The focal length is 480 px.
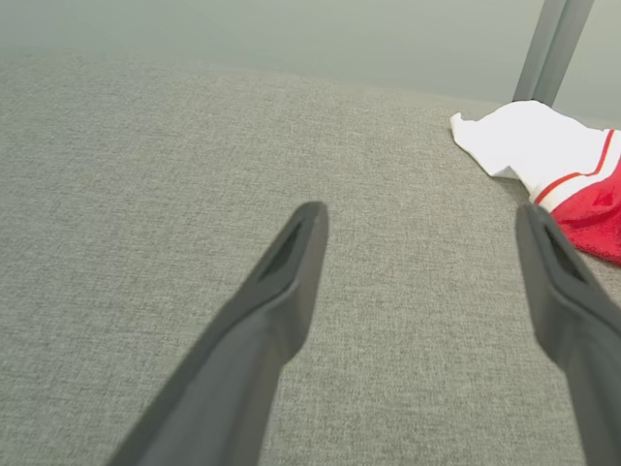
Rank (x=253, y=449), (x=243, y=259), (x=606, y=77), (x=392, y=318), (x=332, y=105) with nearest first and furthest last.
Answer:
(x=253, y=449) → (x=392, y=318) → (x=243, y=259) → (x=332, y=105) → (x=606, y=77)

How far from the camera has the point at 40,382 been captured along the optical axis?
19.4cm

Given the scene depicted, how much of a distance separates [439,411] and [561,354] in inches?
4.73

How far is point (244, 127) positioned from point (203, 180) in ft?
0.212

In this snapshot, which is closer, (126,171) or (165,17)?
(126,171)

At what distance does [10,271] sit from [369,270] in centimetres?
15.7

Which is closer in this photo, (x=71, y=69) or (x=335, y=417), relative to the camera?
(x=335, y=417)

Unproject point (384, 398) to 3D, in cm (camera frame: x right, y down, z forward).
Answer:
(2.9, 6.5, 18.8)

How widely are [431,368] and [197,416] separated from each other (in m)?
0.148

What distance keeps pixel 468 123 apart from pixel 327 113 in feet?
0.347

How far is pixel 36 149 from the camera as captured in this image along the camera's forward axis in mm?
299

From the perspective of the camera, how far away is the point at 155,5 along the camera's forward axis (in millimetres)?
685

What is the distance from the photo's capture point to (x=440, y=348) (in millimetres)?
202

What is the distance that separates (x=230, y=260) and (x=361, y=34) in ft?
1.766

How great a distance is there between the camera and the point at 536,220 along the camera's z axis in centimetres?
9.0

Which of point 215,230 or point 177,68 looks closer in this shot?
point 215,230

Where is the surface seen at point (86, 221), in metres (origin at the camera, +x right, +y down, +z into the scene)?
(-0.108, -0.007, 0.254)

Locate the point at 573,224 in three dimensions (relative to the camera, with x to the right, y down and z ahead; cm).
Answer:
(14.7, -0.4, 24.5)

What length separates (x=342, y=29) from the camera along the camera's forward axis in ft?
2.187

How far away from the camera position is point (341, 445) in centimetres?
17.6

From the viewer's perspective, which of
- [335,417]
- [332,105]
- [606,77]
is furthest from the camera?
[606,77]

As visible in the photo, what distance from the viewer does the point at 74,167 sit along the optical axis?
28.6 cm

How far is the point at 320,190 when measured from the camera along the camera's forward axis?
0.911 ft
